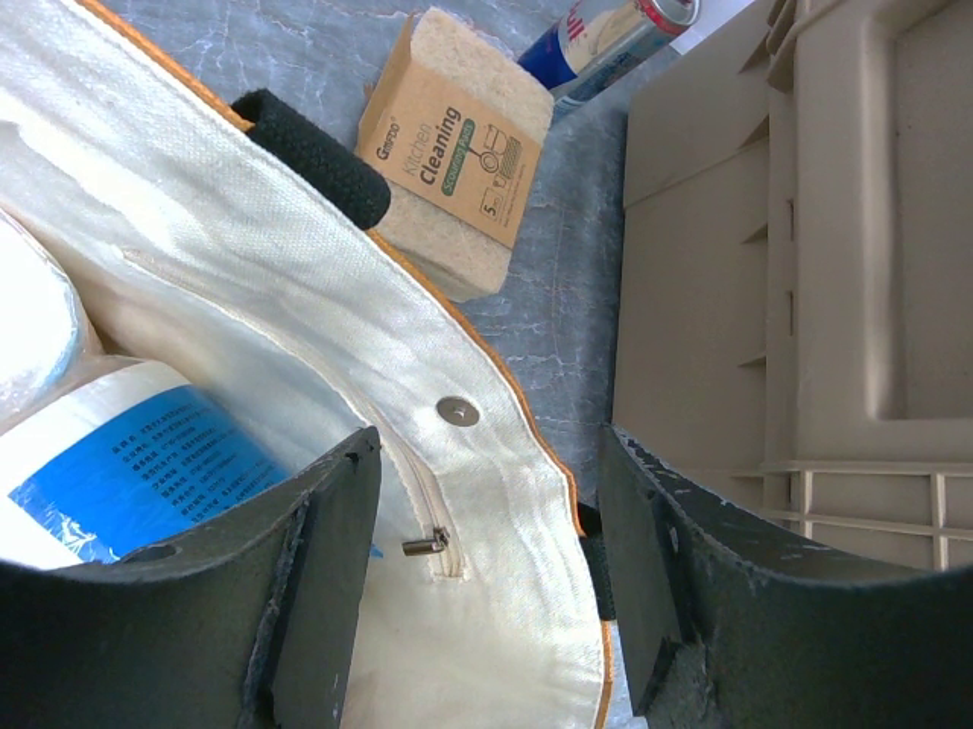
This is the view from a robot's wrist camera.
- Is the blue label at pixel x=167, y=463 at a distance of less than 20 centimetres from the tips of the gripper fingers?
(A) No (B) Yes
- (B) Yes
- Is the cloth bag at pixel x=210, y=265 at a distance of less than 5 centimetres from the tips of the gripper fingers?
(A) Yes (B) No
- (B) No
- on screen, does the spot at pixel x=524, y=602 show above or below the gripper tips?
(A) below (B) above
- (A) below
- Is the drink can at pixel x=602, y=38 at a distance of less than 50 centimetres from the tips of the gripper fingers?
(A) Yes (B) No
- (A) Yes
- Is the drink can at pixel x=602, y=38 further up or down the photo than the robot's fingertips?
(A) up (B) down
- (A) up
